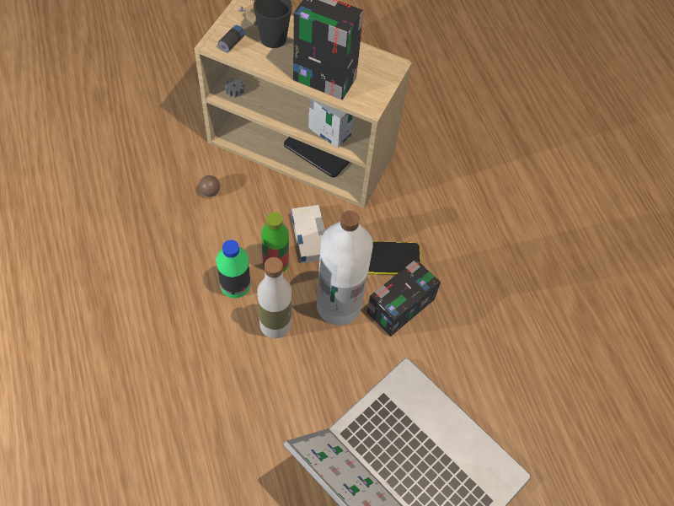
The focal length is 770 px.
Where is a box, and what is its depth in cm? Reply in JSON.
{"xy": [403, 297], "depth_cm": 142.6}
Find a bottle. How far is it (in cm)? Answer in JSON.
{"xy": [275, 300], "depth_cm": 132.4}
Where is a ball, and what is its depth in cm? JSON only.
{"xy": [209, 185], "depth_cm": 157.0}
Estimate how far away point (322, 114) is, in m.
1.457
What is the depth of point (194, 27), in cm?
184.7
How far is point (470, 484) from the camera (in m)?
1.321
